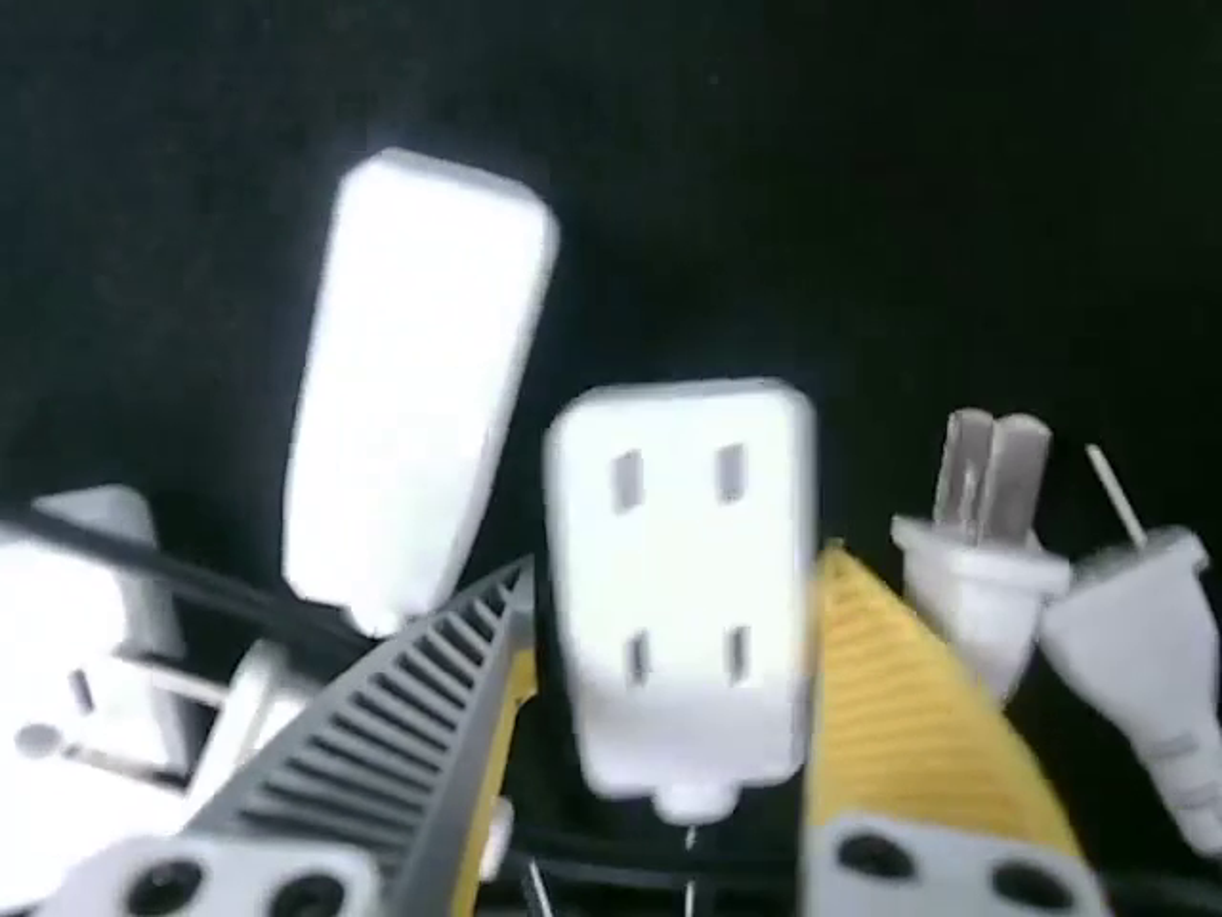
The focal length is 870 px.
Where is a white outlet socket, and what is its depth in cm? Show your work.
Location: (678, 575)
Edge pixels: (678, 382), (688, 823)
Size in pixels = √((688 − 678)² + (823 − 382)²) = 441 px
Actual size ≈ 5.6 cm
Distance from the camera = focal length × actual size / size in pixels = 870 × 5.6 / 441 = 11.0 cm
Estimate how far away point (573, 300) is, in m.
0.113
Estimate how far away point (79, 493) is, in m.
0.111
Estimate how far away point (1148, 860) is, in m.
0.128
